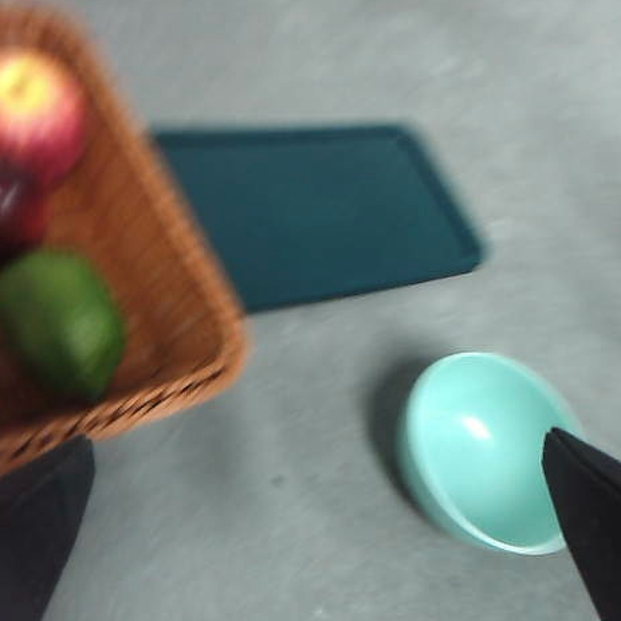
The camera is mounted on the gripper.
the pebbled green fruit end-to-end length: 7.5 centimetres.
